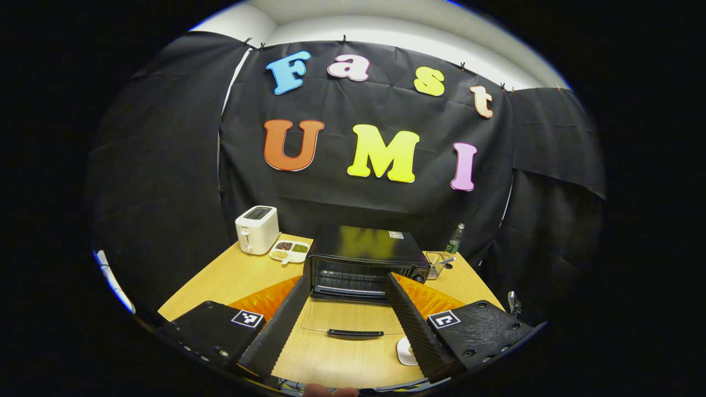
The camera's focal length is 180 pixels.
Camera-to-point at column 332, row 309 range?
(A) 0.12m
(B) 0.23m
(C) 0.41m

C

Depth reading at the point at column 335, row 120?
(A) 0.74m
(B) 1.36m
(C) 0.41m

A

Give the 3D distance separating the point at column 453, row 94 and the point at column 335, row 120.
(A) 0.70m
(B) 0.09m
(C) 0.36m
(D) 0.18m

A

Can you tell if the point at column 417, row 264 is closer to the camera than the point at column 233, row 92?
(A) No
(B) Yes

B

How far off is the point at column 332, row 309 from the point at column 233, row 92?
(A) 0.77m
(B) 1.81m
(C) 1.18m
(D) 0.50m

C

